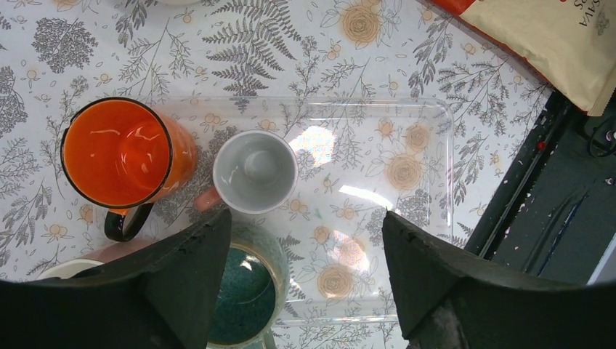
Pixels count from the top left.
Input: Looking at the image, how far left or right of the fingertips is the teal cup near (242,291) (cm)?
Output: Left 7.0 cm
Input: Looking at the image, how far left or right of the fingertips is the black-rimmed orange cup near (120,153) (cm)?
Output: Left 19.3 cm
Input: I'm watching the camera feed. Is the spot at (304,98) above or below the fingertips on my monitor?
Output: Above
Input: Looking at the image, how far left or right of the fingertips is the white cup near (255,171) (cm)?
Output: Left 5.6 cm
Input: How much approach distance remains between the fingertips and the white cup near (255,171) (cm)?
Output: 14.0 cm
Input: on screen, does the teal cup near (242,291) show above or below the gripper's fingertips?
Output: Below
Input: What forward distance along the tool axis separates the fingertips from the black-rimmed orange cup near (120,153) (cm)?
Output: 14.3 cm
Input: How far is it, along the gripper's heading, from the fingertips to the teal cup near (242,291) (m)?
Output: 0.040 m
